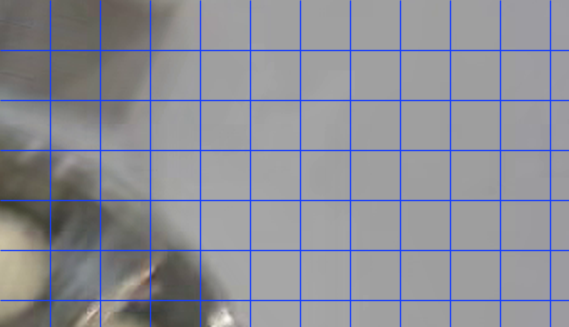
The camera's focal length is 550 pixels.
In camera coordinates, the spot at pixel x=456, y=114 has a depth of 0.538 meters.
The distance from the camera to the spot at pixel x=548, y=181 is 0.474 meters.
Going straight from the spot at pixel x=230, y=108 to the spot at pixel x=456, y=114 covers 0.299 meters.
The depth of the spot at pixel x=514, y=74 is 0.515 meters.
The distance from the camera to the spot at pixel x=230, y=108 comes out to 0.732 meters.
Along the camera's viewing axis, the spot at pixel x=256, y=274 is 0.638 meters out.
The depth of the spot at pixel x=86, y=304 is 0.361 meters.
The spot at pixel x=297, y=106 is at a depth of 0.661 meters.
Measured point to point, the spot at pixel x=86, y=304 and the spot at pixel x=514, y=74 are 0.402 meters apart.
